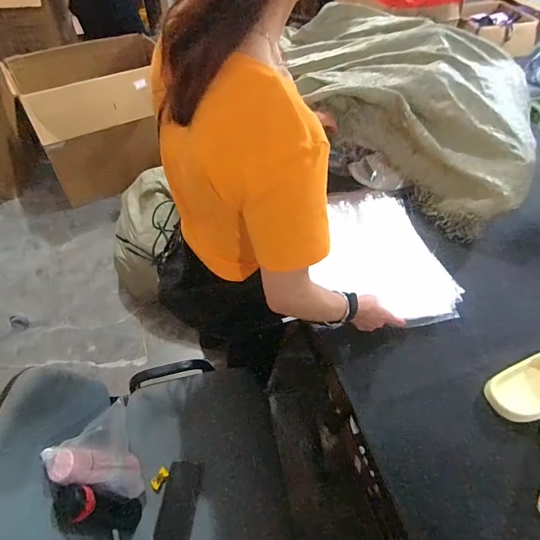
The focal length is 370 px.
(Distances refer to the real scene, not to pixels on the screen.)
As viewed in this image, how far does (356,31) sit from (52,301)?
165.0 cm

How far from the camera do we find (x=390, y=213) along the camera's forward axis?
37.80 inches

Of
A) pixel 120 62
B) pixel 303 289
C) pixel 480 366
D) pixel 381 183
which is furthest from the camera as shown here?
pixel 120 62

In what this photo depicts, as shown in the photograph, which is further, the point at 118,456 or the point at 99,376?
the point at 99,376

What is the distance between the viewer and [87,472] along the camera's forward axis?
2.363ft

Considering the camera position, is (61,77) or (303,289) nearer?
(303,289)

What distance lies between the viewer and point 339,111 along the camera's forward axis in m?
1.020

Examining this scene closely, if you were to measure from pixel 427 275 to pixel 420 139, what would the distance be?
35.1 cm

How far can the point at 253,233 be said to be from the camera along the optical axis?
0.518 metres

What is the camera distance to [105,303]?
5.760 ft

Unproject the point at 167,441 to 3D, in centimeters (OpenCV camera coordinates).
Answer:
(-26.7, 44.5, 93.4)

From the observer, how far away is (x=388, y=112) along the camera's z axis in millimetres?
970

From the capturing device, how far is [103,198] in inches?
84.90

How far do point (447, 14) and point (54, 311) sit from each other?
248.6cm

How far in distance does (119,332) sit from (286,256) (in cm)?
134.6

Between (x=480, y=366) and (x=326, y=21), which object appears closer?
(x=480, y=366)

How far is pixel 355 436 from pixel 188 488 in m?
0.456

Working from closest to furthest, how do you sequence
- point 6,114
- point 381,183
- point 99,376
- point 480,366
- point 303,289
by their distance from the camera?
point 303,289 → point 480,366 → point 381,183 → point 99,376 → point 6,114

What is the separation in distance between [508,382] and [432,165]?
54.0cm

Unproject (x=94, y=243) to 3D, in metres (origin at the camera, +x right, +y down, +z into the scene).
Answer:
(-1.024, -0.152, 2.069)

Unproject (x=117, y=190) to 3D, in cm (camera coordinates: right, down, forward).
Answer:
(-95.1, -49.4, 221.5)

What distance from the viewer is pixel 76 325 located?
167.4 cm

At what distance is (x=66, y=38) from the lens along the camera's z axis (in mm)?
2029
